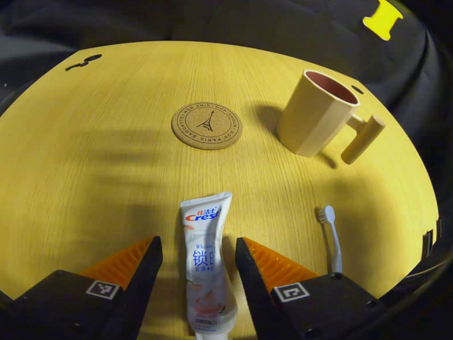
The round brown coaster located at column 206, row 125 has a width of 8.7 centimetres.
Measured point to point, the toothbrush located at column 327, row 212 and the white toothpaste tube located at column 211, row 302 are 15.1 centimetres apart.
For the white toothpaste tube located at column 211, row 302 versus the cup located at column 322, row 106, closer to the camera is the white toothpaste tube.
Measured from the camera, the farther of the round brown coaster located at column 206, row 125 and the toothbrush located at column 327, row 212 is the round brown coaster.
